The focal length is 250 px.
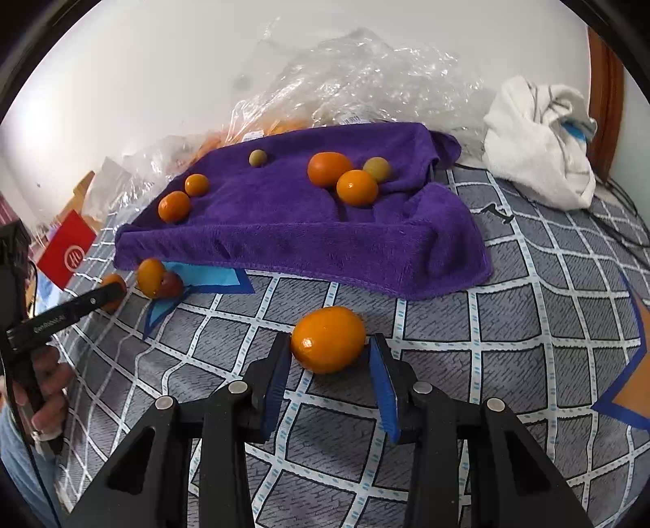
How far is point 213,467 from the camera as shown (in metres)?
0.043

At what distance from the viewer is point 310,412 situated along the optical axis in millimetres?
107

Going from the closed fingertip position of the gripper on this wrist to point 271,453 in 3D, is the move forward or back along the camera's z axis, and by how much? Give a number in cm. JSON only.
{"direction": "back", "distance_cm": 3.3}

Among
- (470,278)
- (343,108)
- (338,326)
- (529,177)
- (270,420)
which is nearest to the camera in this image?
(270,420)

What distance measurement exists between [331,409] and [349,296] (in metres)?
0.067

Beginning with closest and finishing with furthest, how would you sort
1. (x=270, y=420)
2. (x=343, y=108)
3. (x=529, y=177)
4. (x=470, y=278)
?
(x=270, y=420) → (x=470, y=278) → (x=529, y=177) → (x=343, y=108)

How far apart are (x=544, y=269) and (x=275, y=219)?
21.6 cm

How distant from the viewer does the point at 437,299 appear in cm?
13.4

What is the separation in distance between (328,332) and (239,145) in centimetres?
33.4

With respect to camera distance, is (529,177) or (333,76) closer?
(529,177)

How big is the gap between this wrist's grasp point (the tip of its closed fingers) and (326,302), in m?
0.030

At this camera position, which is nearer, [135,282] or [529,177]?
[529,177]

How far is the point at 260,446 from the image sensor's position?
0.099 metres

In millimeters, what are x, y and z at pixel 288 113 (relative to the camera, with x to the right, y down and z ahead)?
(-69, -276, 356)

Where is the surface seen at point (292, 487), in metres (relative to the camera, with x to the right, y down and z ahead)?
(-0.017, 0.096, 0.083)

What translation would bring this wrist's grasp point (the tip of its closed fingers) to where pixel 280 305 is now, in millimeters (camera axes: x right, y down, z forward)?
(-33, -18, 29)

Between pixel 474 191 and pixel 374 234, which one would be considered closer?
pixel 374 234

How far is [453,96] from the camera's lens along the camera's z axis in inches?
10.36

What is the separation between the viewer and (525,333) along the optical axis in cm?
10.1

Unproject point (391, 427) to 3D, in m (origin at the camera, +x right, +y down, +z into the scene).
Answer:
(0.020, 0.048, 0.068)

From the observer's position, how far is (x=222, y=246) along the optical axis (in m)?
0.175

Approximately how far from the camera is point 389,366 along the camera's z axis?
89mm

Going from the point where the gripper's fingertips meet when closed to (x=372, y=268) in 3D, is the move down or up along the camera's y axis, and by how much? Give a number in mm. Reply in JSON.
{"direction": "up", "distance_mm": 41}

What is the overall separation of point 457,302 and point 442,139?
0.205 meters

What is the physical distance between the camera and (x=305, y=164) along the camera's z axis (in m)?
0.280

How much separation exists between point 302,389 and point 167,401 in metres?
0.068

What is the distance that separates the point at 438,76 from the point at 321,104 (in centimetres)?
19.1
